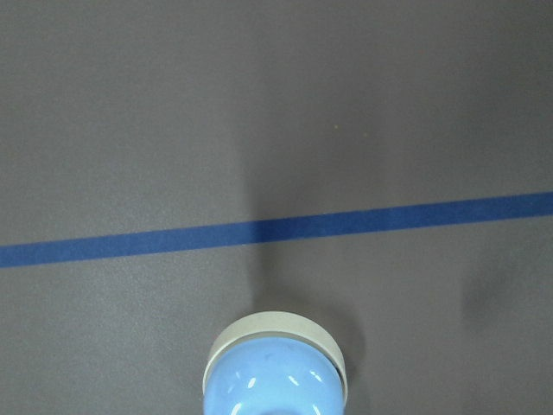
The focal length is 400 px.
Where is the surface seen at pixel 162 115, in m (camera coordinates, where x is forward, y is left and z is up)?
(0.167, 0.048, 0.039)

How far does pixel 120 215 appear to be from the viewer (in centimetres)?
18.0

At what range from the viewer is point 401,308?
0.19m

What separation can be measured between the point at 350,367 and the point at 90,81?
176mm

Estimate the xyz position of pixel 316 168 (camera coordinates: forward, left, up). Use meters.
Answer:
(0.170, -0.017, 0.017)

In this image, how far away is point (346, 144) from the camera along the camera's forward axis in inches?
6.58

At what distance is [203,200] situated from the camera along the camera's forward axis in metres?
0.18

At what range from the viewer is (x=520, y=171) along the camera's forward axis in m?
0.17

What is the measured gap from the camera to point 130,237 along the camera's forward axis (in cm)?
18.3

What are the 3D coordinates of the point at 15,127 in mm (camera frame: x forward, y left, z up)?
(171, 111, 35)

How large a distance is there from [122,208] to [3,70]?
2.92 inches

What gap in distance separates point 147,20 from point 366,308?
0.16 m

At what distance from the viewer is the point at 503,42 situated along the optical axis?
15.4 cm

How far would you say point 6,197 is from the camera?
0.587 feet

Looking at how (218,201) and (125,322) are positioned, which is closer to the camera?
(218,201)

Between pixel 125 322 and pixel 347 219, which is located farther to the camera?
pixel 125 322

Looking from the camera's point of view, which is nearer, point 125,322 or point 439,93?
point 439,93

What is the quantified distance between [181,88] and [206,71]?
1.3 centimetres

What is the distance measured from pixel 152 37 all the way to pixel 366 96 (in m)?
0.09

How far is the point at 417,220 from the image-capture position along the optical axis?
17.5cm

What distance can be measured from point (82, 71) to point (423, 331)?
19.0 cm
